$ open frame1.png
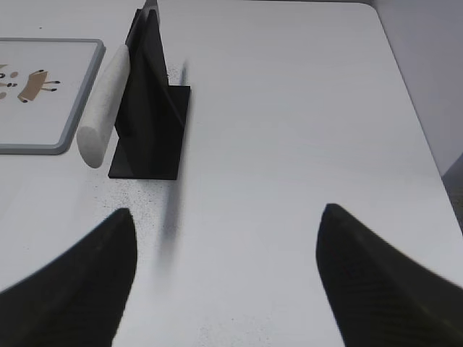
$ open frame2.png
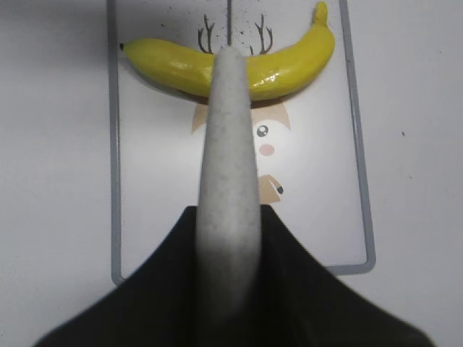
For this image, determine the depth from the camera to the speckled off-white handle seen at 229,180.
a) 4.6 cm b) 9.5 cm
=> b
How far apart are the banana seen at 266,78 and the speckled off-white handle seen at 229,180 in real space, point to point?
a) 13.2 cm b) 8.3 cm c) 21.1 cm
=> c
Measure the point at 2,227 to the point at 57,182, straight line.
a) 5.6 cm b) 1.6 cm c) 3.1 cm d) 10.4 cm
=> a
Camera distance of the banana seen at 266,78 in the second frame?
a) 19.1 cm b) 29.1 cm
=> b
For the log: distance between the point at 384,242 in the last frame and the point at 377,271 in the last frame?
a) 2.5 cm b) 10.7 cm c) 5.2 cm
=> a
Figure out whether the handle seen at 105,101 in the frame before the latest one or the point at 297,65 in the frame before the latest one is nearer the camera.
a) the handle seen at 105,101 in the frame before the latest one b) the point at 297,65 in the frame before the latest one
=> a
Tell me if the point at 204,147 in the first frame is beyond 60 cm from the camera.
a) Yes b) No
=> b
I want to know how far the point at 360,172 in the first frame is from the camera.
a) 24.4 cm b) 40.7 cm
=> b
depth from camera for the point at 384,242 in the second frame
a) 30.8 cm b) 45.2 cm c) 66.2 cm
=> a
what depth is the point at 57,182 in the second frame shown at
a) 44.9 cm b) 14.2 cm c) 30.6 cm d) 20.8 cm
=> c
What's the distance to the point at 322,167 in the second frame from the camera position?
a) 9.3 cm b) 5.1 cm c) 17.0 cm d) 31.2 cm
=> d
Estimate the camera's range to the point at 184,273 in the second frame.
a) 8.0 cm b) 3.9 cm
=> a
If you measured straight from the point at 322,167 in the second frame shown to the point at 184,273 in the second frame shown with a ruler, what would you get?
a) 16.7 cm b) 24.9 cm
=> b
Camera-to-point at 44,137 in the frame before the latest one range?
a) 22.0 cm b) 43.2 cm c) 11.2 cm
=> b
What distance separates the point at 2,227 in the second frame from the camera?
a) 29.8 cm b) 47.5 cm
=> a
